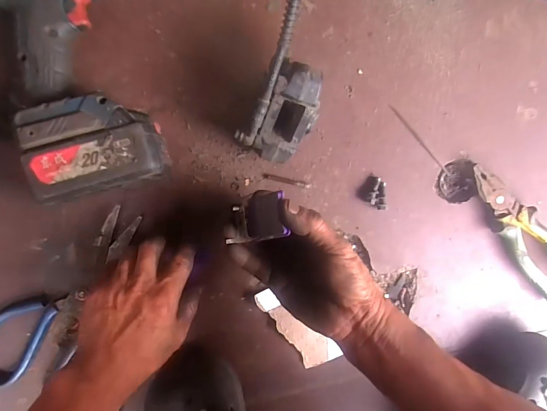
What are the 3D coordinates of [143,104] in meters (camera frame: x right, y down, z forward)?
(-0.134, -0.104, 0.364)

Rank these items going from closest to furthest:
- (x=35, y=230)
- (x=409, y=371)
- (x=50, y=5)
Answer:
1. (x=409, y=371)
2. (x=50, y=5)
3. (x=35, y=230)

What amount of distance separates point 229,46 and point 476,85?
0.925 feet

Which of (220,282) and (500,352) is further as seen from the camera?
(500,352)

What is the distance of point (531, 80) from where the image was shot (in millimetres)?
408

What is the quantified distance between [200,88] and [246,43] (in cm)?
6.7

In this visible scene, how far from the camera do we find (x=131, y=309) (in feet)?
0.96

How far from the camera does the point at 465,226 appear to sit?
1.360ft

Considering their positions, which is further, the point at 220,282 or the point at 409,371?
the point at 220,282

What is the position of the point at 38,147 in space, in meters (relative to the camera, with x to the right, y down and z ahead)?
(-0.193, -0.047, 0.289)

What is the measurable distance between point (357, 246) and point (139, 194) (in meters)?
0.25

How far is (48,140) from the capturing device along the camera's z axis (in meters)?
0.29

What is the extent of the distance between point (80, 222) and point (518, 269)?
497 mm

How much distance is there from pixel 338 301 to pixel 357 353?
0.149 feet

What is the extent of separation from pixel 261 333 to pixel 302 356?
56 millimetres

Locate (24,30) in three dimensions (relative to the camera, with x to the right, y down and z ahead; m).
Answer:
(-0.215, -0.151, 0.305)

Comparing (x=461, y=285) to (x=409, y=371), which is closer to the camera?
(x=409, y=371)

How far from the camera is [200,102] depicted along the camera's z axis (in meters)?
0.37

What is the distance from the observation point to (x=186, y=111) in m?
0.37

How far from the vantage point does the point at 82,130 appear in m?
0.29

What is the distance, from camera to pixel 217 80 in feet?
1.22

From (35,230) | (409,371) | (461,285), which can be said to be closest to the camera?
(409,371)

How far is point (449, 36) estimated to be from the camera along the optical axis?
15.38 inches
